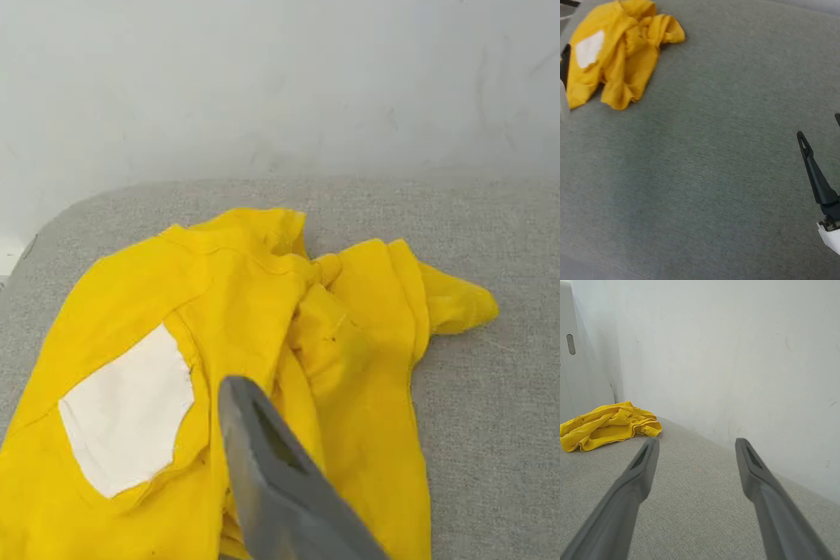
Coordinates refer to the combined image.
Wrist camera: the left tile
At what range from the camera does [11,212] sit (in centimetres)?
62.5

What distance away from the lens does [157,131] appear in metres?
0.527

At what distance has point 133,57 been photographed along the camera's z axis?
0.472m

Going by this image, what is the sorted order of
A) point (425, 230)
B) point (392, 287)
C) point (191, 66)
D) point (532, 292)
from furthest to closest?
point (191, 66) → point (425, 230) → point (532, 292) → point (392, 287)

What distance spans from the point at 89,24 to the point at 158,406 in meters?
0.346

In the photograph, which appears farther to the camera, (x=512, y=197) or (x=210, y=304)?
(x=512, y=197)

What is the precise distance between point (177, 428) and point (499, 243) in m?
0.212

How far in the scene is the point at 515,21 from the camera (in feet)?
1.458

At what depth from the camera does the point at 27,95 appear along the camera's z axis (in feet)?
1.647

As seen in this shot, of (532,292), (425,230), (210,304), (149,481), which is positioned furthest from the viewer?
(425,230)

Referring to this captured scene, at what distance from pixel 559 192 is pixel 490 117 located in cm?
13.1

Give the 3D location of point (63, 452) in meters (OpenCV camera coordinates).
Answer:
(-0.092, 0.075, 0.242)

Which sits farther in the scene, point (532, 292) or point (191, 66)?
point (191, 66)

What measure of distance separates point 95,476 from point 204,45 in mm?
350

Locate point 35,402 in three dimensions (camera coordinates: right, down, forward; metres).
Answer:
(-0.113, 0.058, 0.261)

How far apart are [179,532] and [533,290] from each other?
211 mm

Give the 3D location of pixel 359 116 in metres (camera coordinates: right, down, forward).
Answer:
(0.058, -0.129, 0.507)

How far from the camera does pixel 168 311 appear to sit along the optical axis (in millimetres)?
265

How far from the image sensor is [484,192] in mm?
392

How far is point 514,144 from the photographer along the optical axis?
0.518 m

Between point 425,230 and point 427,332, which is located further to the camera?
point 425,230

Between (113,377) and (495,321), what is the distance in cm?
18.1

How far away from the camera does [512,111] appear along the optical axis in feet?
1.632
